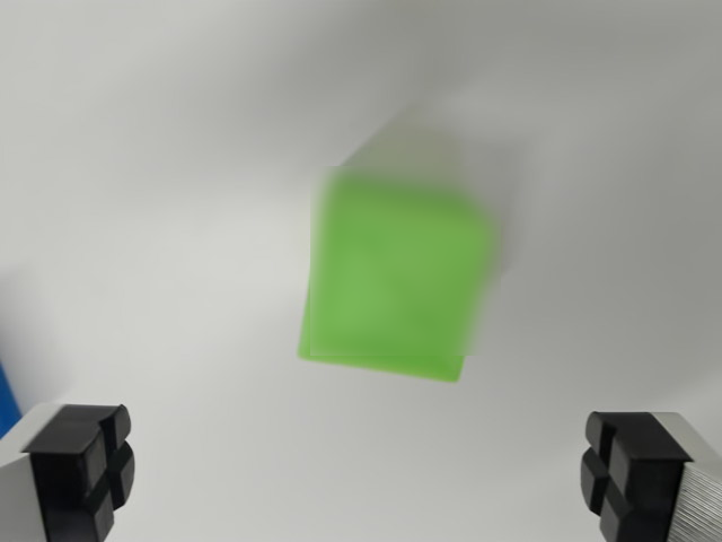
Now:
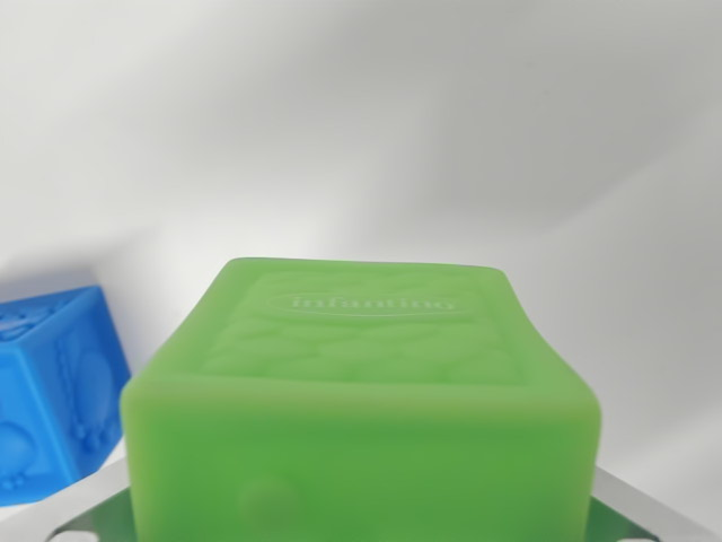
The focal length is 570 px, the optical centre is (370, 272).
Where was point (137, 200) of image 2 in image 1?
[8, 240]
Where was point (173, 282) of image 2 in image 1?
[46, 313]
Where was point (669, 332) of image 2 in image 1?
[497, 356]
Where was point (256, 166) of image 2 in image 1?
[114, 210]
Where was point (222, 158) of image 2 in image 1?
[82, 203]
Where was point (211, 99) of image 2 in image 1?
[68, 151]
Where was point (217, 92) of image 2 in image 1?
[73, 145]
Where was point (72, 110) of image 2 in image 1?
out of view
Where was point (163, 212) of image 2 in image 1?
[32, 251]
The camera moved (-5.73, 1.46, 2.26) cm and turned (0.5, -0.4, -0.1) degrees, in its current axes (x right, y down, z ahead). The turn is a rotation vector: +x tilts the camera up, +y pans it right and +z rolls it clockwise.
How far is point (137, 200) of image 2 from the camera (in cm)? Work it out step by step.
In image 1: (8, 240)
Lens distortion: small
Corrected for the turn = (8, 240) rotated by (-0.5, 0.4, 0.1) degrees = (14, 244)
Shift in x = 14 - 137 = -123 px
Pixels from centre = 14 - 370 = -356 px
Depth = (focal length * move right - pixels from centre * move ahead) / shift = (570 * (-5.73) - (-356) * 2.26) / (-123) = (-3266.1 - (-804.56)) / (-123) = -2461.54 / (-123) = 20.0 cm
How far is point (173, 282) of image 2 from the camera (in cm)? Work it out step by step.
In image 1: (46, 313)
Lens distortion: small
Corrected for the turn = (46, 313) rotated by (-0.5, 0.4, 0.1) degrees = (51, 317)
Shift in x = 51 - 173 = -122 px
Pixels from centre = 51 - 370 = -319 px
Depth = (focal length * move right - pixels from centre * move ahead) / shift = (570 * (-5.73) - (-319) * 2.26) / (-122) = (-3266.1 - (-720.94)) / (-122) = -2545.16 / (-122) = 20.9 cm
